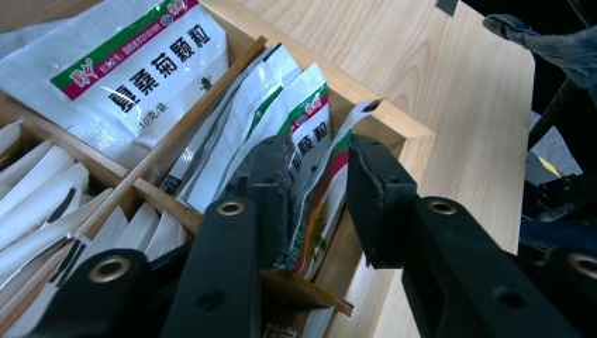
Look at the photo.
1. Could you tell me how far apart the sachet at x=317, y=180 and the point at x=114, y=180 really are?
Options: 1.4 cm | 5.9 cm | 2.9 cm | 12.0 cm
5.9 cm
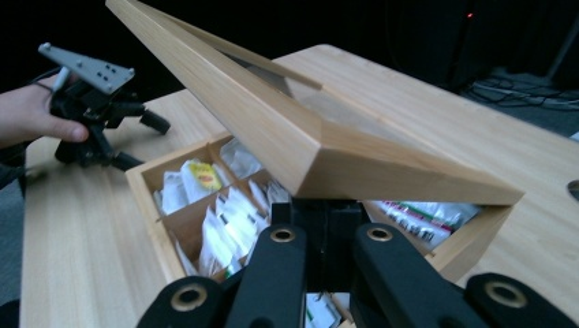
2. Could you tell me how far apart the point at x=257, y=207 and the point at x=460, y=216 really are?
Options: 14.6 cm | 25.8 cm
14.6 cm
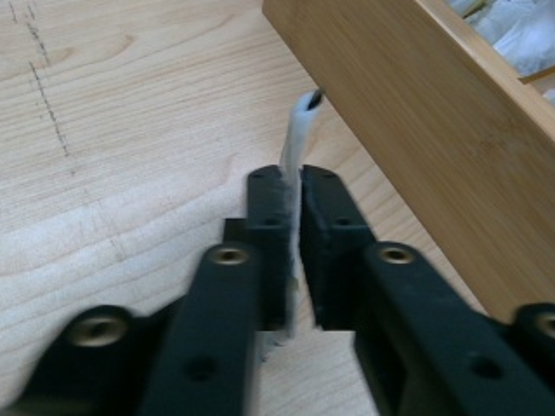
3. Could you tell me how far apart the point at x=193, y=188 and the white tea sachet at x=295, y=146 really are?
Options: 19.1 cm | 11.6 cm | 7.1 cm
7.1 cm
